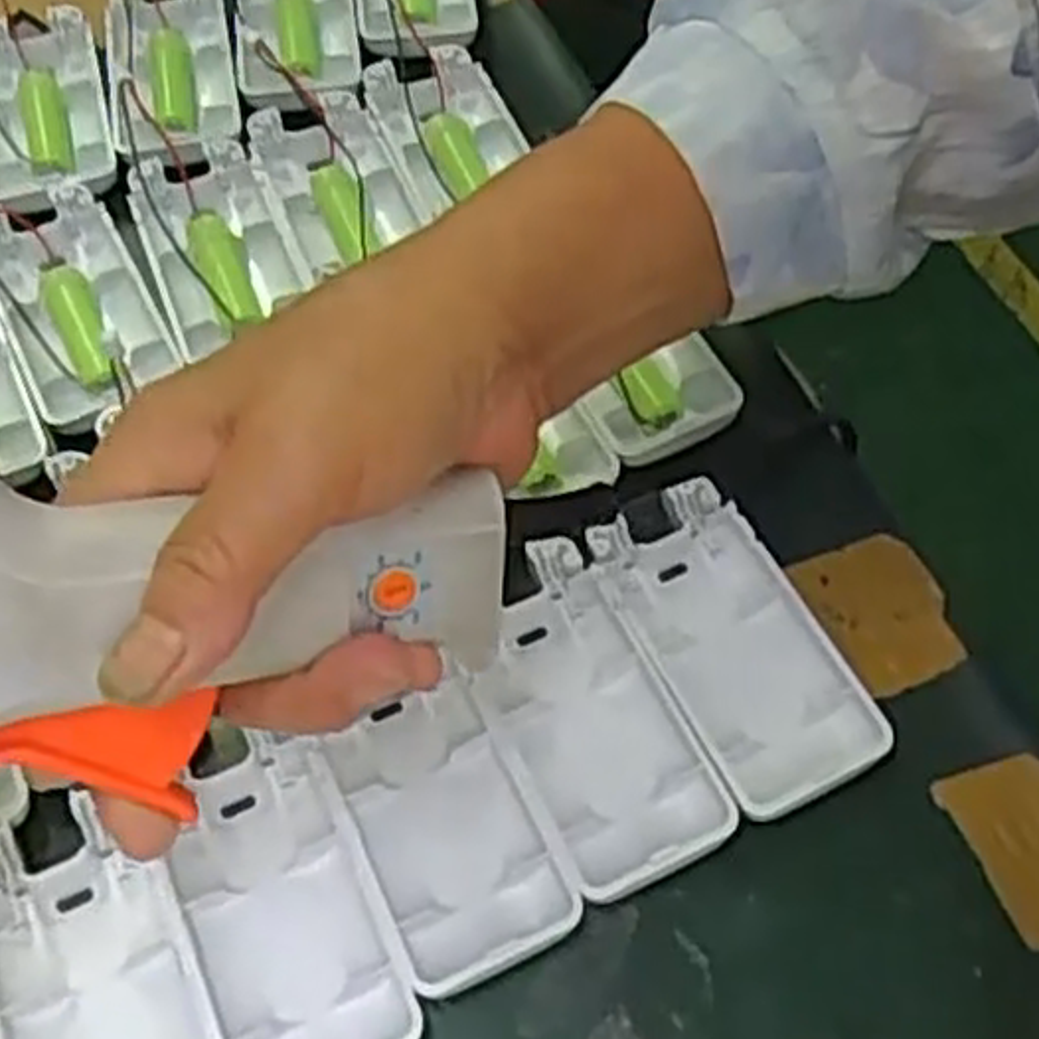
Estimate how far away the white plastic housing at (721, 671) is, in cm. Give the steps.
Edges: (662, 494), (843, 783)
Physical size: about 9.3 cm
Size in pixels = sqrt((843 - 662)^2 + (783 - 494)^2) = 341 px
Focal length: about 1370 px
Depth = focal length * physical size / size in pixels = 1370 * 9.3 / 341 = 37.4 cm
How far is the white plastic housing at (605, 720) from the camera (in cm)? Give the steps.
Edges: (527, 546), (704, 856)
Physical size: about 9.5 cm
Size in pixels = sqrt((704 - 527)^2 + (856 - 546)^2) = 357 px
Depth = focal length * physical size / size in pixels = 1370 * 9.5 / 357 = 36.5 cm
